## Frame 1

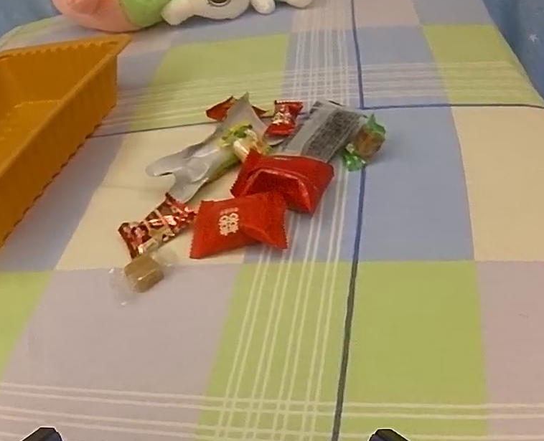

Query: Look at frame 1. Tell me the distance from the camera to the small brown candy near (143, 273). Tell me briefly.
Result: Roughly 34.0 cm.
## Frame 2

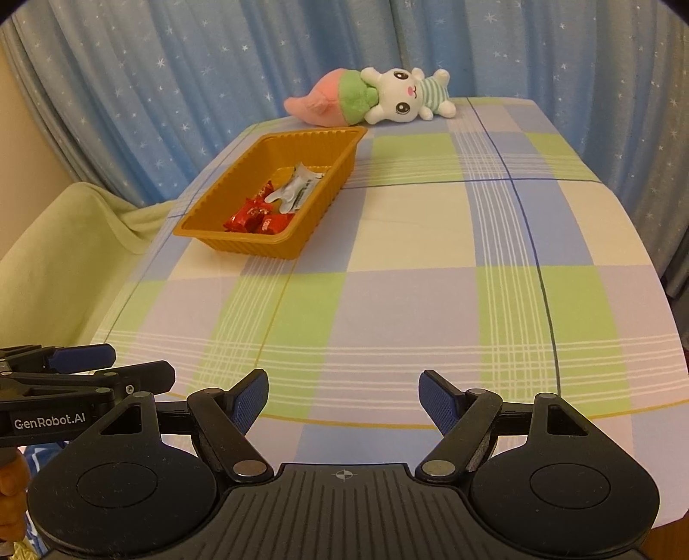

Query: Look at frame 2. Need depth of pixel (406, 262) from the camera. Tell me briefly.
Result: It's roughly 35.4 cm from the lens.
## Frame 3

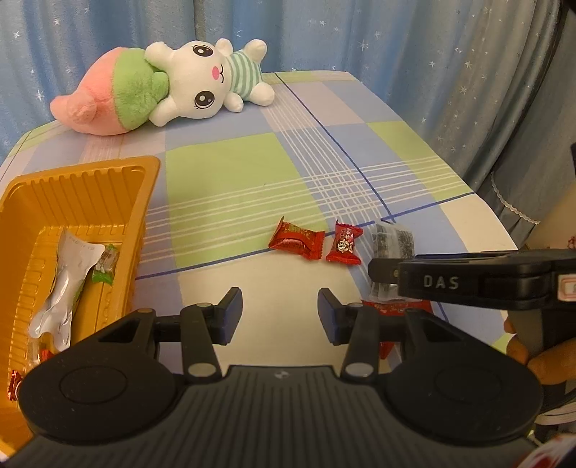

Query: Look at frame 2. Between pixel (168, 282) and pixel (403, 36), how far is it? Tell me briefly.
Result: roughly 76.2 cm
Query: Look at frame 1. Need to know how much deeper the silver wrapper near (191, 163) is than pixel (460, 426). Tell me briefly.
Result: 16.3 cm behind.
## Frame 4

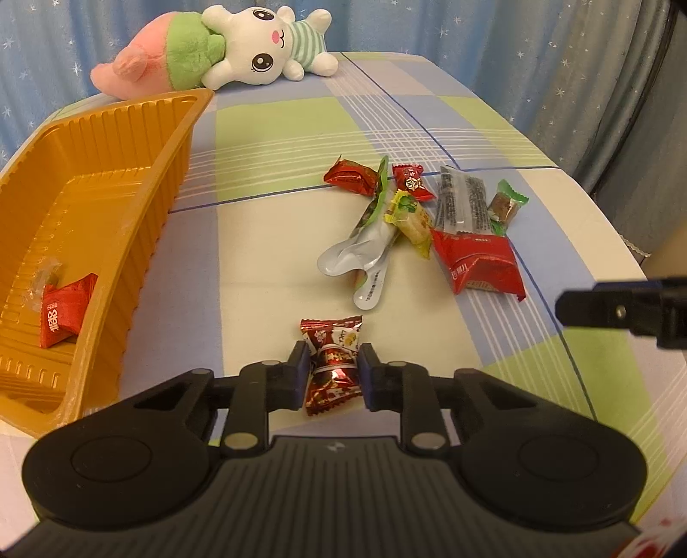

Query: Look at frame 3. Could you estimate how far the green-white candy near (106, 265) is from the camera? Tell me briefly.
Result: Roughly 19.7 cm.
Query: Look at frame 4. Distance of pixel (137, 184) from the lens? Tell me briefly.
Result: Maybe 24.3 cm.
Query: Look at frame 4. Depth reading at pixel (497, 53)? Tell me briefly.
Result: 59.1 cm, roughly.
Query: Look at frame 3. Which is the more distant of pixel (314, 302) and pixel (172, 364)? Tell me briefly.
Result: Pixel (314, 302) is the farther one.
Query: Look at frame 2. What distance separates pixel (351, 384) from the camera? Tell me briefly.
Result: The depth is 28.1 cm.
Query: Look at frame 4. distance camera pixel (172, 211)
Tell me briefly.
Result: Estimated at 23.0 cm.
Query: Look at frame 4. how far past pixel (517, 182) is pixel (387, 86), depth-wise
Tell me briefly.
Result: Roughly 11.5 cm farther from the camera.
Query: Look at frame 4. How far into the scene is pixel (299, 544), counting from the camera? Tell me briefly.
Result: Looks like 3.6 cm.
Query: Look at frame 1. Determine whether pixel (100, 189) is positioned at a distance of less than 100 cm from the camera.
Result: yes
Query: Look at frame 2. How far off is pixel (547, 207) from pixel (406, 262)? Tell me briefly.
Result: roughly 21.3 cm
